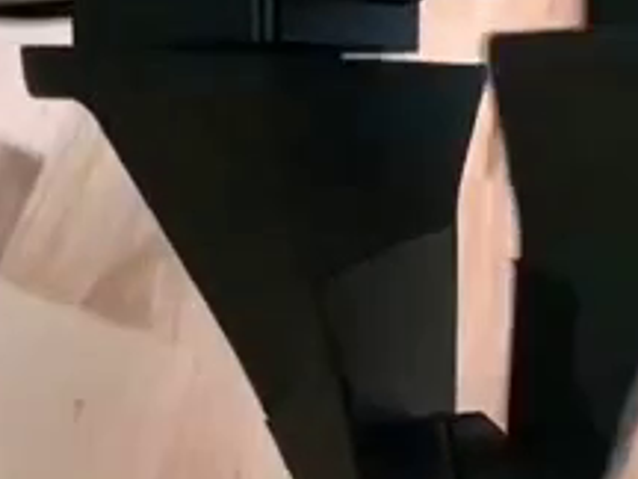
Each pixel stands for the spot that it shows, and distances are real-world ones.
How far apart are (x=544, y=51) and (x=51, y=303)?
5.75 inches

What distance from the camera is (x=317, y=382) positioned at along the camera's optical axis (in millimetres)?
107

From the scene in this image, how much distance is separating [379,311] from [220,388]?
0.105m

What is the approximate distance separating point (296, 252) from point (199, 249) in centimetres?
1.1

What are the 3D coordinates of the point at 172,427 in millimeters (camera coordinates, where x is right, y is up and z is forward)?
(-31, -40, 203)

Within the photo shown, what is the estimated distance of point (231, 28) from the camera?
0.098m

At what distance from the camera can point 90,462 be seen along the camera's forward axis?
0.195 metres

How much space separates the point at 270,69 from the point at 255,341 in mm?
30

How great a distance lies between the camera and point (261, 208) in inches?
4.04

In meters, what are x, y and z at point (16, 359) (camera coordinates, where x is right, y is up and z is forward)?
(-0.062, -0.025, 0.200)

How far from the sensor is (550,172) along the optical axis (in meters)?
0.090

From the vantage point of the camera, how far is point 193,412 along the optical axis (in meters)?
0.206

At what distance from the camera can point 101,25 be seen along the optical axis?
0.101 metres

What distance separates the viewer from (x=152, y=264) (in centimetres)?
21.8

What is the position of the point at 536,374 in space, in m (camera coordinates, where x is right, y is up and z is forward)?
(0.022, -0.014, 0.096)

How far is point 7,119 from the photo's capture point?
223 mm
